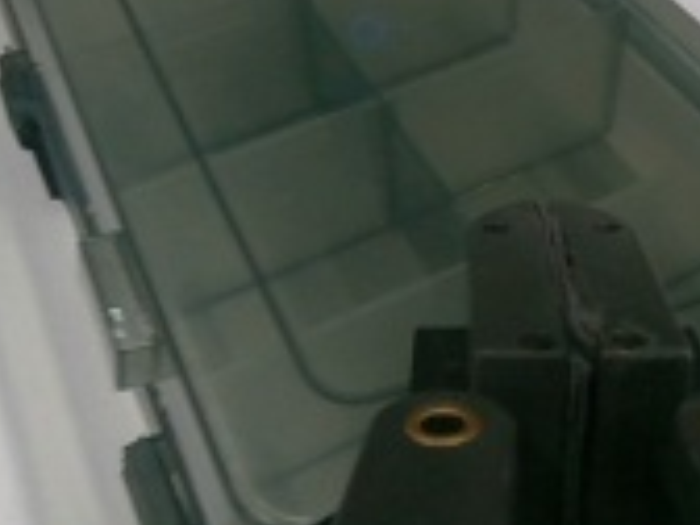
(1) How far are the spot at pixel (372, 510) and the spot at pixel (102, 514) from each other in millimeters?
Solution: 139 millimeters
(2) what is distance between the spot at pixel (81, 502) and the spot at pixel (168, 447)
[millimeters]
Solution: 48 millimeters
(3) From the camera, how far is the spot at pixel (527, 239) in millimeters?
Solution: 97 millimeters
